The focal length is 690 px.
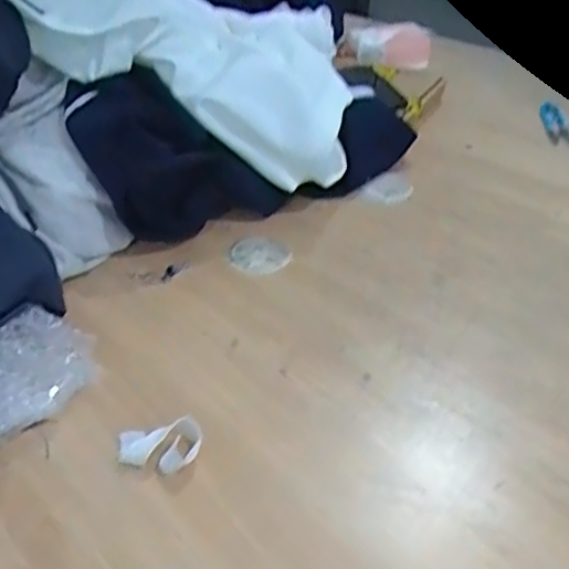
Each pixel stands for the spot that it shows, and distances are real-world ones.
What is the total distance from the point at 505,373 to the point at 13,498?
0.392 meters

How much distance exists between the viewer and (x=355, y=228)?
2.451 feet

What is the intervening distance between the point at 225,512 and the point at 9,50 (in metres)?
0.528

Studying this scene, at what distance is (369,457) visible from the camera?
1.656 ft

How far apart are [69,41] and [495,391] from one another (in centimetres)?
54.6

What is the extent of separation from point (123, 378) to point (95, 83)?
34.0cm

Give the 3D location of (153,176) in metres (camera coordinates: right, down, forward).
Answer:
(-0.132, -0.108, 0.686)

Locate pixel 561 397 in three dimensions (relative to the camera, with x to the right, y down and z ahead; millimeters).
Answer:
(217, 88, 550)

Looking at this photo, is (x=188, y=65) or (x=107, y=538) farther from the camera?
(x=188, y=65)

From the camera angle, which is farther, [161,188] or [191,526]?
[161,188]

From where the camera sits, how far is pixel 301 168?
2.410 feet

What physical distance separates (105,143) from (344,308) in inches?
11.10

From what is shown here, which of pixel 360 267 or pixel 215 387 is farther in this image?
pixel 360 267

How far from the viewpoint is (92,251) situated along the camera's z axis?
2.302 feet

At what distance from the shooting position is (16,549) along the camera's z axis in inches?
17.89

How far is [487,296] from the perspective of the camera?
654mm

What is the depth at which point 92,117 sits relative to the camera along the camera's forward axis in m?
0.691

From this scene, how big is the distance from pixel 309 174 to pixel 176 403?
1.023 feet

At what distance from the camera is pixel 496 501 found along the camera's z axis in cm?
47.2

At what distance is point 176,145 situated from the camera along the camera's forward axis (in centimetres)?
69.3

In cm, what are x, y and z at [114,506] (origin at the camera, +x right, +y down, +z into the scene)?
(-12.1, 15.8, 48.0)

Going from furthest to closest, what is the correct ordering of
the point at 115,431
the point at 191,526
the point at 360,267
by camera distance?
the point at 360,267
the point at 115,431
the point at 191,526

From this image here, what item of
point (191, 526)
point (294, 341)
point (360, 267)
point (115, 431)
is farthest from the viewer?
point (360, 267)
